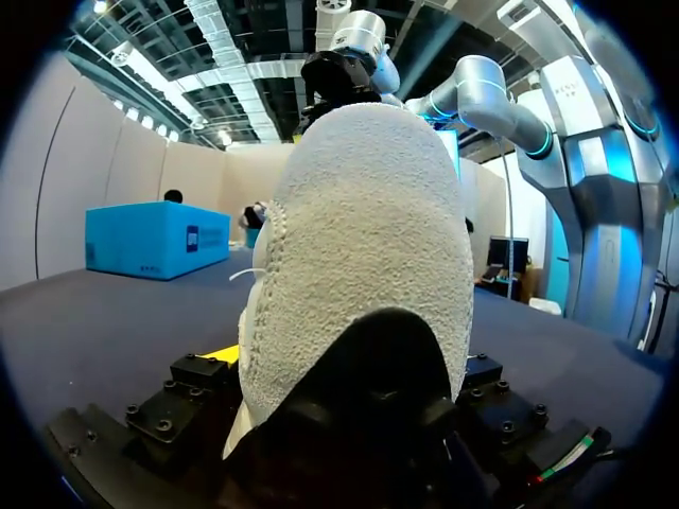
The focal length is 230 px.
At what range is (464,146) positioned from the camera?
4029 mm

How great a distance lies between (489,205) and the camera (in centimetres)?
226.1

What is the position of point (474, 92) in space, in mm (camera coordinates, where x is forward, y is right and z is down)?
(311, 294, -358)

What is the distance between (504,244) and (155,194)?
3828 millimetres

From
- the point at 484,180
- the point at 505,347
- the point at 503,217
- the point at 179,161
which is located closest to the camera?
the point at 505,347

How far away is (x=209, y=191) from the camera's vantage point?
2242 millimetres

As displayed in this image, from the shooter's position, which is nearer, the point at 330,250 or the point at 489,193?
the point at 330,250

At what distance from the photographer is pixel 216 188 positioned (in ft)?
7.54

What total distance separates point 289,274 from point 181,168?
2760 millimetres

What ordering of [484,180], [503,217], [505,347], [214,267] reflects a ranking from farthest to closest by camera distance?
[503,217]
[484,180]
[214,267]
[505,347]

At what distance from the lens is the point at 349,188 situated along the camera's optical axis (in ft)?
0.17

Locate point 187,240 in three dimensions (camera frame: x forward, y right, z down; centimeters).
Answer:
(38.4, -30.7, -4.0)

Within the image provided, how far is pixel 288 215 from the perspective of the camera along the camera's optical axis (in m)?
0.06

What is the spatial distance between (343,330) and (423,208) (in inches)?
1.37

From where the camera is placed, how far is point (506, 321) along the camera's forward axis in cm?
22.9

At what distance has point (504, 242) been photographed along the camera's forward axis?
1.98 meters

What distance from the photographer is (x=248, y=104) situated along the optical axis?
379.8cm

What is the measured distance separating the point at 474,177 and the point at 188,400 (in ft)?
9.20

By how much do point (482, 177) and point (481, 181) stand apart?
0.07m

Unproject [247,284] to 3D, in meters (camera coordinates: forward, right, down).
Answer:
(0.368, -0.156, 0.043)

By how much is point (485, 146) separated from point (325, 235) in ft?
17.10
